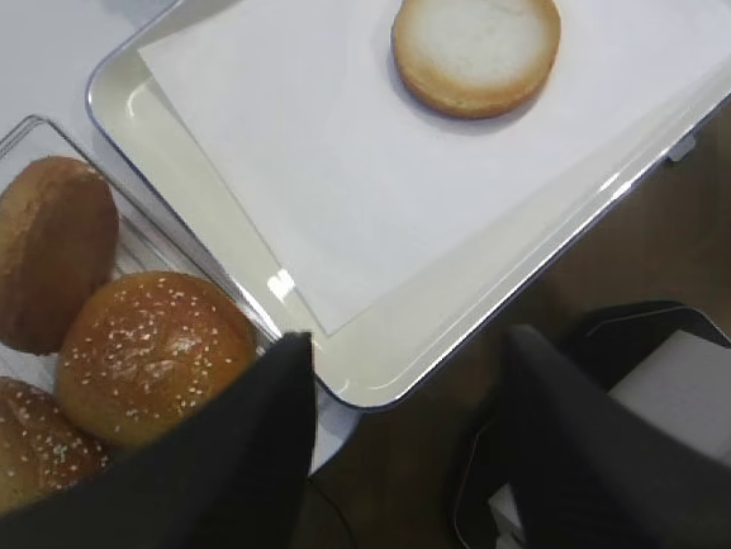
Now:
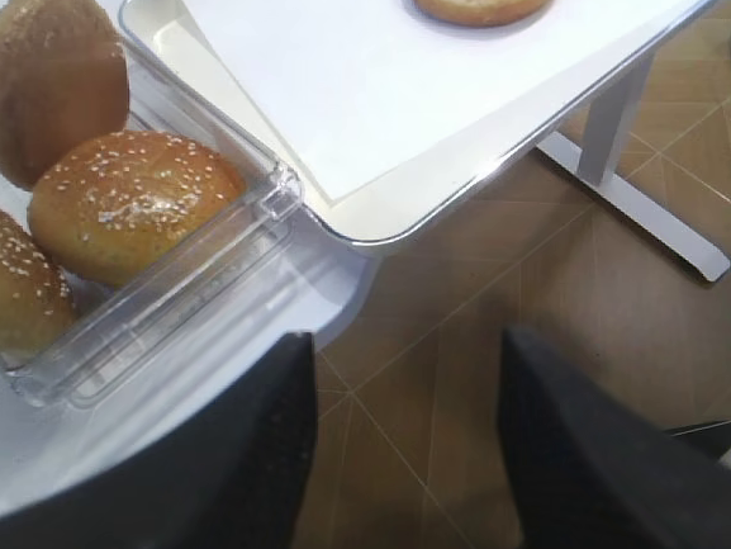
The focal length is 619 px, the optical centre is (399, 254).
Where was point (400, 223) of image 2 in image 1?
[392, 374]
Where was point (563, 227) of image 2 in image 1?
hidden
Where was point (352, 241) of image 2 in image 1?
[351, 409]
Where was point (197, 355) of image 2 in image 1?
hidden
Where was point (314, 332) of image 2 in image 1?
[319, 469]
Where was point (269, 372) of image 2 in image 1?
on the gripper
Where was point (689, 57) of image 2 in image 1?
out of view
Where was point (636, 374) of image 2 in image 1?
[595, 253]
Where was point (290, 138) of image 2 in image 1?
[284, 258]
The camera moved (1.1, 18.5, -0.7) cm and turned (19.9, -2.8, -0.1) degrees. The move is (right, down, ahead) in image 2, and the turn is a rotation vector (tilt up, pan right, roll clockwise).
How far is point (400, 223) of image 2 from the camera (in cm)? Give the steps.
Same point in image 1: (392, 374)
Lens distortion: small
Corrected for the turn = (392, 374) rotated by (-19.9, 2.8, 0.1) degrees = (423, 624)
Disparity in y = 624 - 223 = 401 px
Pixels from centre = 624 - 254 = 370 px
Depth = (focal length * move down - pixels from centre * move ahead) / disparity = (619 * 18.5 - 370 * (-0.7)) / 401 = (11451.5 - (-259)) / 401 = 11710.5 / 401 = 29.2 cm
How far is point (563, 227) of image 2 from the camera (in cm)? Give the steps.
Same point in image 1: hidden, so can't triangulate
Depth: about 127.2 cm
